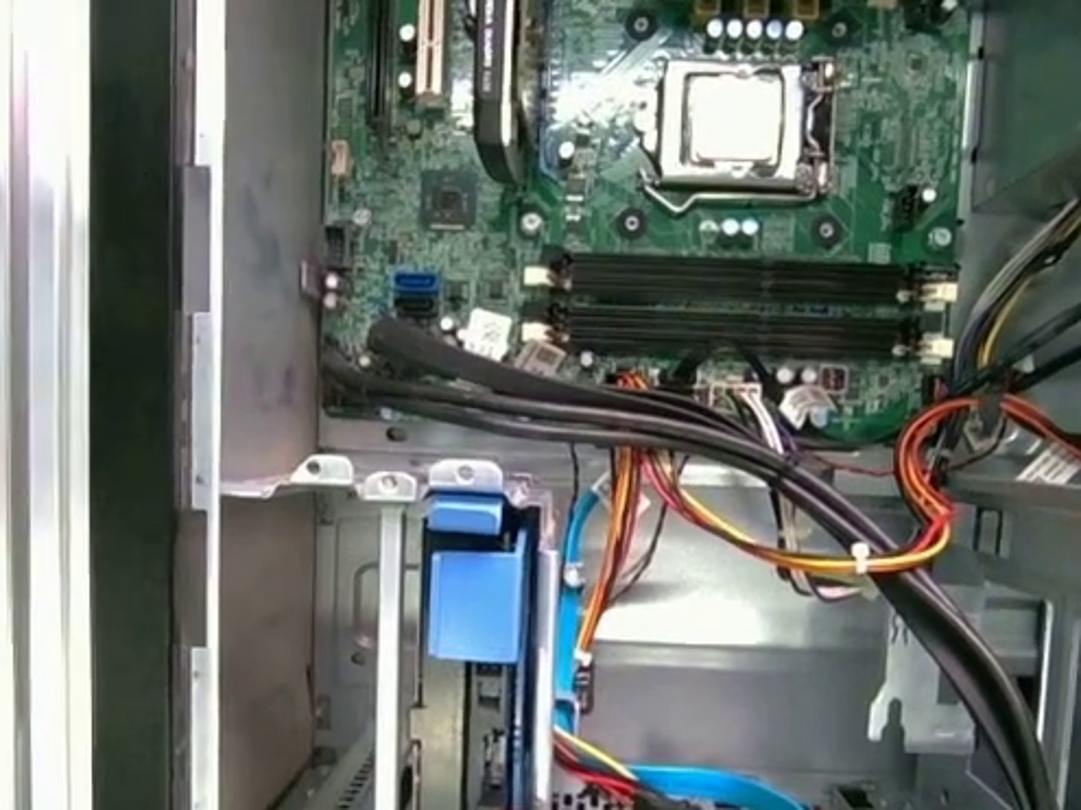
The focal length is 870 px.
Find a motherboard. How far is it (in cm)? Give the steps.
Pixel: (684, 182)
Opposite edges: (328, 177), (956, 213)
Size in pixels = √((956 − 328)² + (213 − 177)²) = 629 px
Physical size ≈ 24.6 cm
Distance = focal length × physical size ÷ size in pixels = 870 × 24.6 ÷ 629 = 34.0 cm
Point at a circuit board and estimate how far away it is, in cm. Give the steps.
Pixel: (418, 204)
Opposite edges: (328, 169), (959, 169)
Size in pixels = 959 − 328 = 631 px
Physical size ≈ 24.6 cm
Distance = focal length × physical size ÷ size in pixels = 870 × 24.6 ÷ 631 = 33.9 cm
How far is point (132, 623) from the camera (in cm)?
19.4
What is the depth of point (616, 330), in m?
0.34
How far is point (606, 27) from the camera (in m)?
0.33
